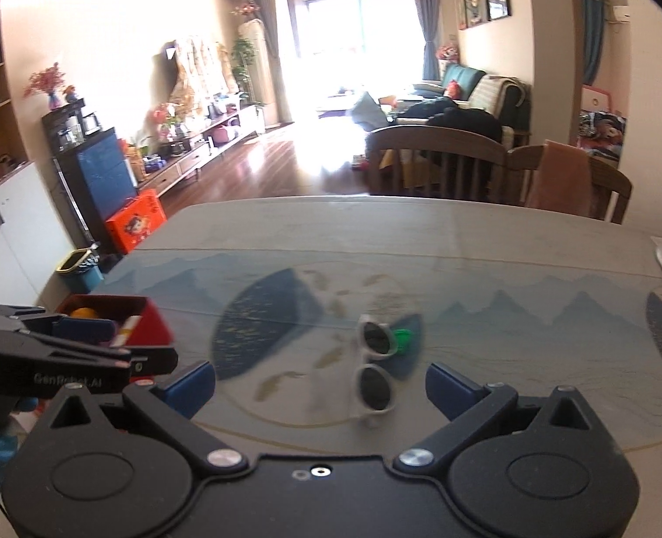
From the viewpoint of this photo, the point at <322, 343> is 35cm away.
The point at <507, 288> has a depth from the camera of 38cm.
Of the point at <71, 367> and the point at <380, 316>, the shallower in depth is the point at <71, 367>.
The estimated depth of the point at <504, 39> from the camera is 172cm.
